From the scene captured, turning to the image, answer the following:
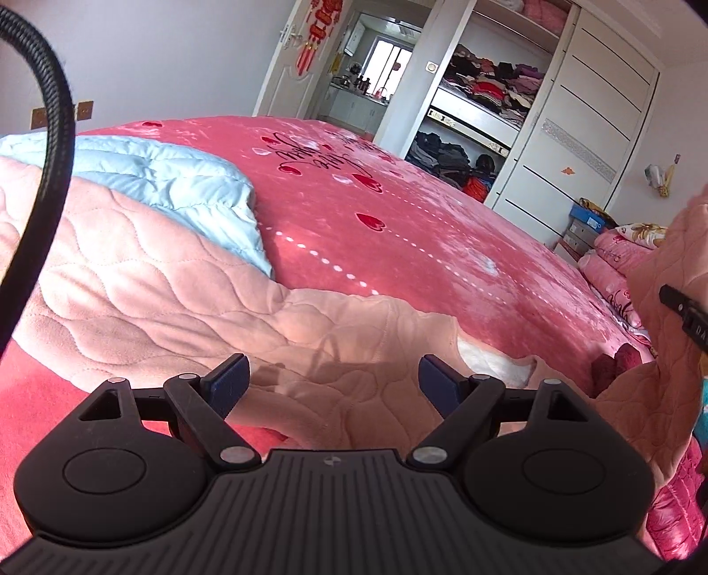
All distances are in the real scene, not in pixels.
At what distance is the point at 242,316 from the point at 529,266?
28.95 inches

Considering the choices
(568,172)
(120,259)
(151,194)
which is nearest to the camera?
(120,259)

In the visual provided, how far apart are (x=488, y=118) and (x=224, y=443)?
7.855 feet

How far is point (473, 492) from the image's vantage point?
0.046 m

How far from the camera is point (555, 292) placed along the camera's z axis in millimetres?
630

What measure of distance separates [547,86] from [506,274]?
198.0 cm

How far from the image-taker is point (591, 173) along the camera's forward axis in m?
1.698

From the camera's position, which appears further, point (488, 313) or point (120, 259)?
point (488, 313)

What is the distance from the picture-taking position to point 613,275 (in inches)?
36.90

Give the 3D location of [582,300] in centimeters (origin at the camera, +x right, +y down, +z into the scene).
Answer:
(68.0, 6.0, 72.2)

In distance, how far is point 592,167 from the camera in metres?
1.679

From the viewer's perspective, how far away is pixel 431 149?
2171mm

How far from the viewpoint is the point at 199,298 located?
0.644 feet

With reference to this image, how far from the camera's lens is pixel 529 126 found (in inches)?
69.32

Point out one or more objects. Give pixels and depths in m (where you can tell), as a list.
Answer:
- red bed cover (398, 230): 0.507 m
- black cable (49, 146)
- large pale pink quilted garment (146, 283): 0.179 m

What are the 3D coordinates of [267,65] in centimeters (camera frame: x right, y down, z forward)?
(-47.6, -147.8, 189.4)

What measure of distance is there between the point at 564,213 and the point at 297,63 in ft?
7.350

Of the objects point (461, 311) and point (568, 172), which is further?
point (568, 172)
